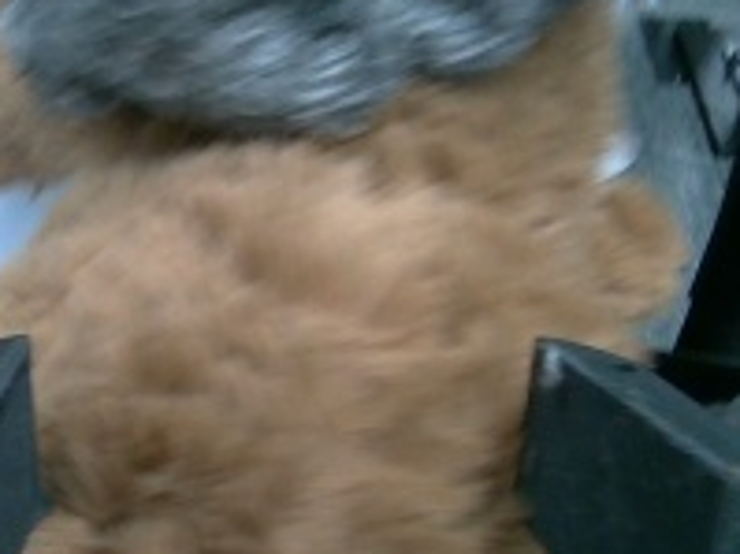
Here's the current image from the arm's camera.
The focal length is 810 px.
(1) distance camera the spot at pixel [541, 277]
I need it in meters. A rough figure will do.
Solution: 0.11 m from the camera.
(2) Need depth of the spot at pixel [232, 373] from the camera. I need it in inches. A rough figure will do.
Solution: About 4 in.
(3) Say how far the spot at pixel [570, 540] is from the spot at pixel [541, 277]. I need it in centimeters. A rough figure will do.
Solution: About 4 cm, straight-line.
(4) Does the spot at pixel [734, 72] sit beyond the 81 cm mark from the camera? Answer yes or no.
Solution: Yes.
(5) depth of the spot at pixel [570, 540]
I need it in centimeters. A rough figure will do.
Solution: 9 cm, roughly.
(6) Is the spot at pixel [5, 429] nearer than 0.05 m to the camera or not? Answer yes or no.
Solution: No.
